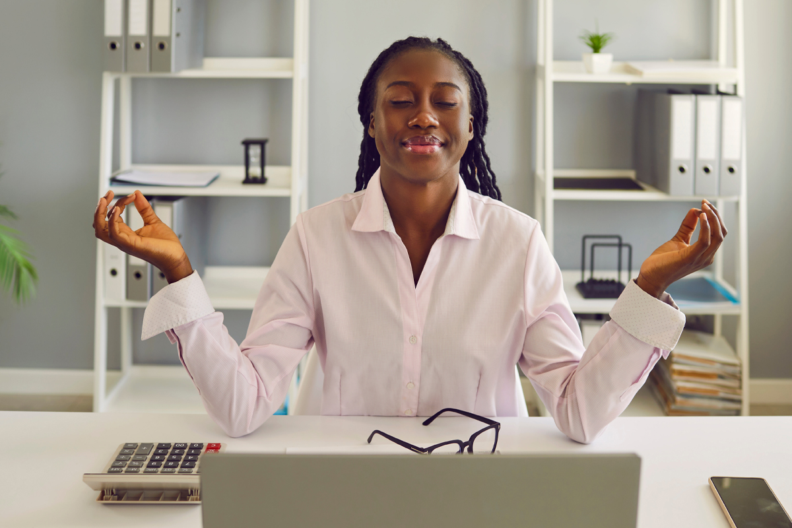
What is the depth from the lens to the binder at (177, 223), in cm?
237.5
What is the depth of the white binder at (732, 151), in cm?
227.0
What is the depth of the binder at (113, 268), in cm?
243.2
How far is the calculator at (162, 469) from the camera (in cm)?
89.0
